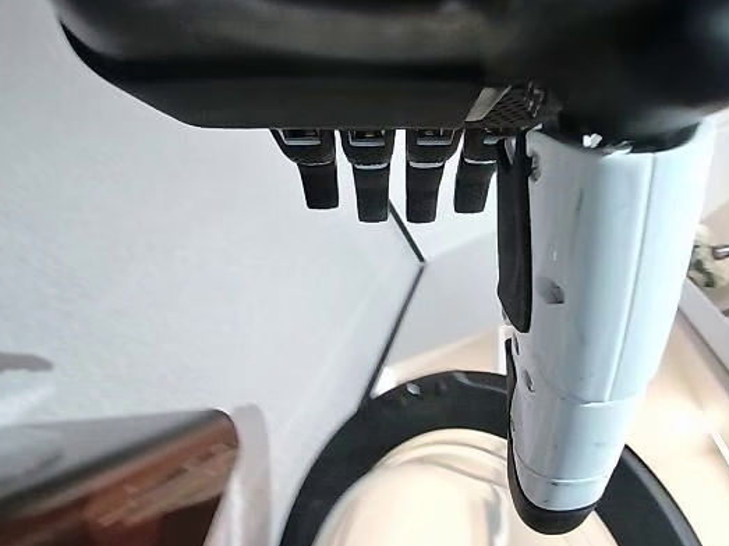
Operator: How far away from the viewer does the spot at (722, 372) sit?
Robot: around 47.6 centimeters
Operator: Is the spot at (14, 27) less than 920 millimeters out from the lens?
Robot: yes
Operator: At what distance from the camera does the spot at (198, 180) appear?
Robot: around 80.4 centimeters
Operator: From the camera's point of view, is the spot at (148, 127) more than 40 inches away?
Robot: no
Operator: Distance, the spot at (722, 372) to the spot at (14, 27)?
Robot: around 98.0 centimeters
